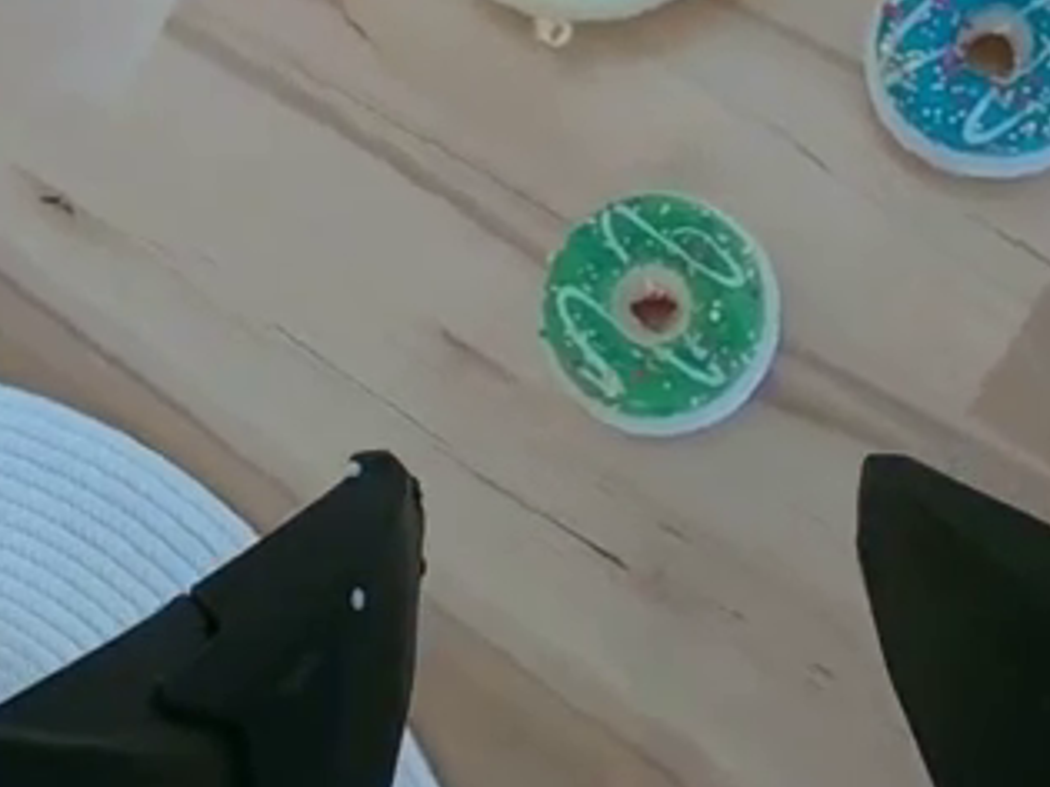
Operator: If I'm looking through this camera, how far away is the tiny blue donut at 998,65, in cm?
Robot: Maybe 21.4 centimeters.
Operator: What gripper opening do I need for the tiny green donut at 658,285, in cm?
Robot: About 4.7 centimeters.
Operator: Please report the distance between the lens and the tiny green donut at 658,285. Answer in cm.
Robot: About 22.6 centimeters.
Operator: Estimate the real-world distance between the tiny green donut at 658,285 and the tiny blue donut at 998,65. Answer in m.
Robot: Approximately 0.080 meters.
